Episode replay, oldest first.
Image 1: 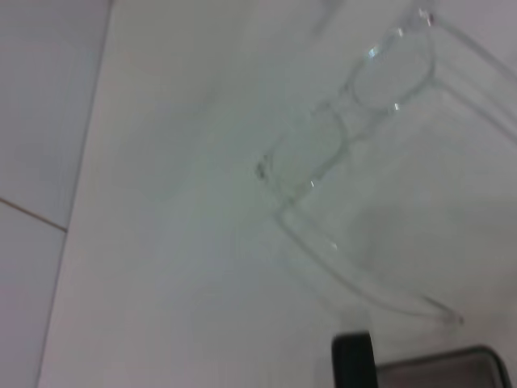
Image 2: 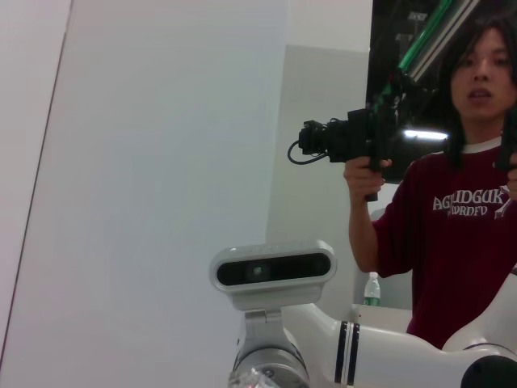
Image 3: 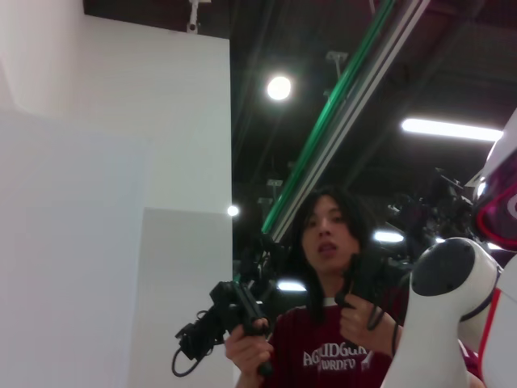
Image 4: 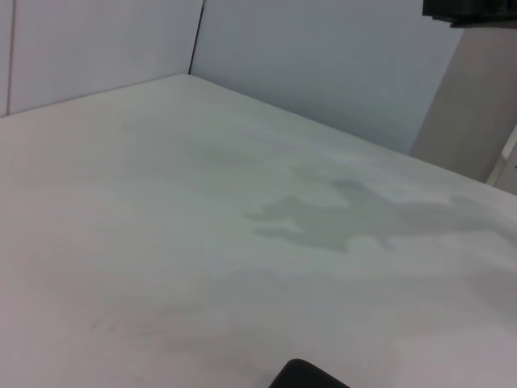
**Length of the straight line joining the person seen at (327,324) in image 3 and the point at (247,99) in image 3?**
I'd say 303.0 cm.

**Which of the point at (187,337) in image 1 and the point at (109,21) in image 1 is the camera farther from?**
I'd go with the point at (109,21) in image 1.

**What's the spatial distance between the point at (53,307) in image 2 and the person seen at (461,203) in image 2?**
Approximately 81.1 cm.

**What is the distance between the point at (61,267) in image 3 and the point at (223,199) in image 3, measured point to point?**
The distance is about 128.6 cm.

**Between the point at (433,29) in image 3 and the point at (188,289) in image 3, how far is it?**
About 266.8 cm, straight-line.

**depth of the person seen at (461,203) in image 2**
That's 104.5 cm.

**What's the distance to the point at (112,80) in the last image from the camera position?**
Around 68.5 cm.

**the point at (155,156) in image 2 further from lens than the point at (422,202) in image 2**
No

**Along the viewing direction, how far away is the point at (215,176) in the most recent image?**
About 54.5 cm.

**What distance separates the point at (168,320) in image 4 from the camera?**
The point at (168,320) in image 4 sits about 33.5 cm away.

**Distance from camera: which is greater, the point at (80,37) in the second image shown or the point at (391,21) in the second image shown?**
Farther: the point at (391,21) in the second image shown

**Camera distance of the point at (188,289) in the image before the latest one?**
I'd say 185.4 cm.

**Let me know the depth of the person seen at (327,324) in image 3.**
118.2 cm from the camera.

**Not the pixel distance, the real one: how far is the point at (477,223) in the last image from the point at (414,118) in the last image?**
Best guess: 22.3 cm.

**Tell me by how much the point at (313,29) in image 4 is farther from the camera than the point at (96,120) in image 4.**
Approximately 18.3 cm.

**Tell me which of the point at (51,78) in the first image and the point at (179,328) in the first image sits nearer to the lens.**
The point at (179,328) in the first image, I think.

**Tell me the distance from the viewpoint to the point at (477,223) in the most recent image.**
About 63.1 cm from the camera.

